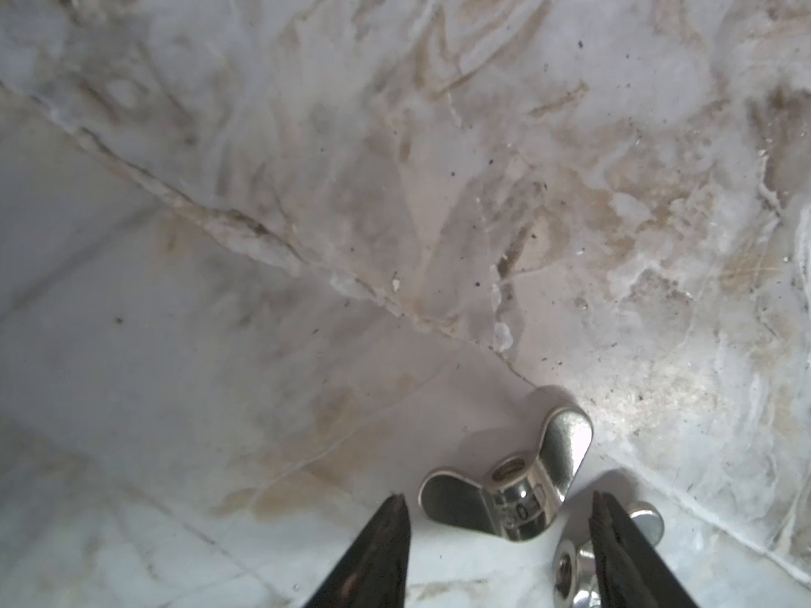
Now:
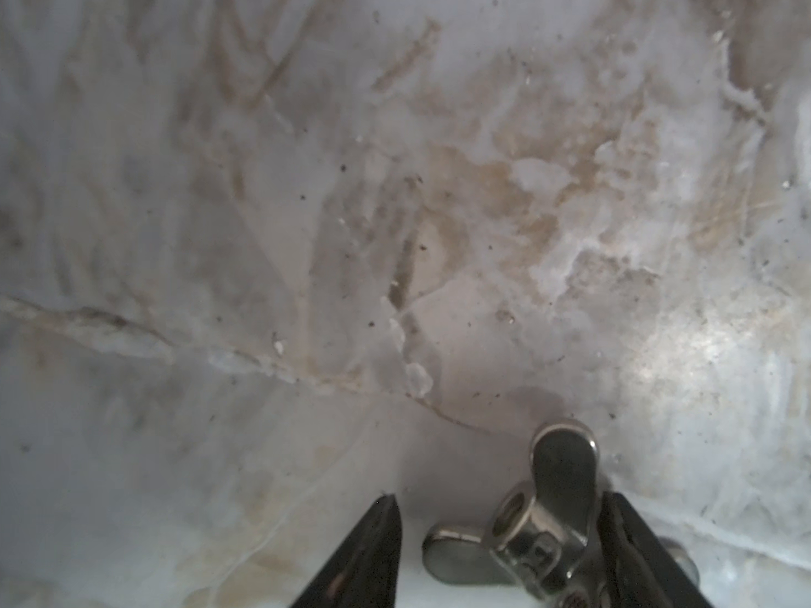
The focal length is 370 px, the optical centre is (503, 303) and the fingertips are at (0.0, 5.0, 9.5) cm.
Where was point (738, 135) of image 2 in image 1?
[763, 219]
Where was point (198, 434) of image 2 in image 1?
[297, 342]
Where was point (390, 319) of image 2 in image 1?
[493, 284]
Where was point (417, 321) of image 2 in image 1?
[514, 291]
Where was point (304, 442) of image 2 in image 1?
[391, 369]
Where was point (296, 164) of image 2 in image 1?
[455, 148]
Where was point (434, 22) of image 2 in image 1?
[584, 84]
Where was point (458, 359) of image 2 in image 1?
[538, 327]
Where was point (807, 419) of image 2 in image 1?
[772, 429]
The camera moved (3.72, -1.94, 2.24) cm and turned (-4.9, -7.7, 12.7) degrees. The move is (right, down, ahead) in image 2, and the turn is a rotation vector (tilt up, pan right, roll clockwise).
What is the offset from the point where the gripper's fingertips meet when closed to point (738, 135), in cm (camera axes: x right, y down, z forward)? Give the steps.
Same point in image 1: (763, 219)
Lens distortion: small
Without the rotation = (763, 219) rotated by (4.9, 7.7, -12.7) degrees = (822, 104)
Disparity in x = 822 - 738 = 84 px
Pixels from centre = 822 - 503 = 319 px
Depth = (focal length · move right - pixels from centre · move ahead) / disparity = (370 · 3.72 - 319 · 2.24) / 84 = (1376.4 - 714.56) / 84 = 661.84 / 84 = 7.9 cm
Right of the camera ≈ 5.1 cm
Down from the camera ≈ -3.4 cm
From the fingertips = (right, down, depth) - fingertips = (5.1, -3.4, 7.9) - (0.0, 5.0, 9.5) = (5.1, -8.4, -1.6) cm
Between the fingers? no
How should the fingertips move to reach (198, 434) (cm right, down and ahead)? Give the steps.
Same point in image 1: (297, 342)
Lens distortion: small
Without the rotation = (297, 342) rotated by (4.9, 7.7, -12.7) degrees = (368, 345)
Disparity in x = 368 - 198 = 170 px
Pixels from centre = 368 - 503 = -135 px
Depth = (focal length · move right - pixels from centre · move ahead) / disparity = (370 · 3.72 - (-135) · 2.24) / 170 = (1376.4 - (-302.4)) / 170 = 1678.8 / 170 = 9.9 cm
Right of the camera ≈ -8.2 cm
Down from the camera ≈ 3.3 cm
From the fingertips = (right, down, depth) - fingertips = (-8.2, 3.3, 9.9) - (0.0, 5.0, 9.5) = (-8.2, -1.7, 0.4) cm
Between the fingers? no
